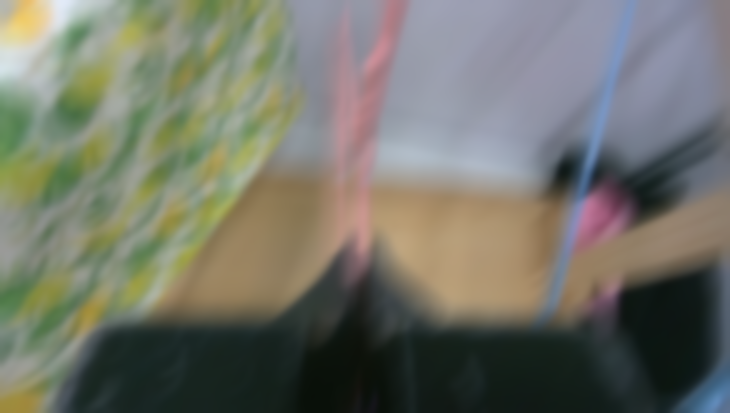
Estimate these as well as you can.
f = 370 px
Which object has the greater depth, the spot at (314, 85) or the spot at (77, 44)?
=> The spot at (314, 85).
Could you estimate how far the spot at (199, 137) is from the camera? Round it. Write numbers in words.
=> Twenty-eight centimetres.
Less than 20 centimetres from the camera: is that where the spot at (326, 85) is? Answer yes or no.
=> No.
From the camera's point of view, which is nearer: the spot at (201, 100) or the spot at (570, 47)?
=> The spot at (201, 100).
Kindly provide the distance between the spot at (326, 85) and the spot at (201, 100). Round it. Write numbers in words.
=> Twenty-nine centimetres.
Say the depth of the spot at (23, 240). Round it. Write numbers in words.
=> Seventeen centimetres.
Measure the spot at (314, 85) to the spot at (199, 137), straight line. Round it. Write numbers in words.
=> Twenty-nine centimetres.
